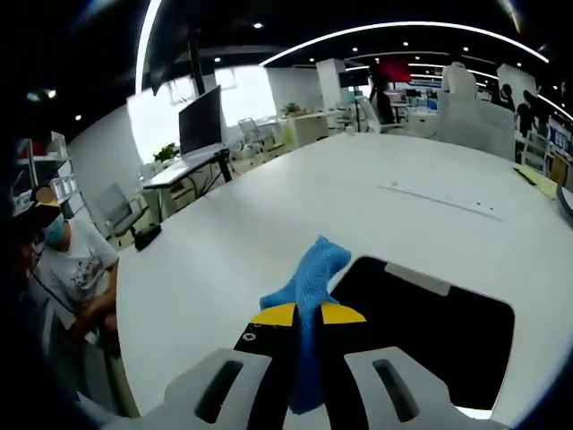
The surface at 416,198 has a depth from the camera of 12.5 inches.
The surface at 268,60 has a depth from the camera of 145.2 inches.
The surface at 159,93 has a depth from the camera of 103.4 inches.
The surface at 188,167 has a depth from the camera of 20.6 inches.
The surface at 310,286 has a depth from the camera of 4.2 inches.
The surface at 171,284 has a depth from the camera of 9.9 inches.
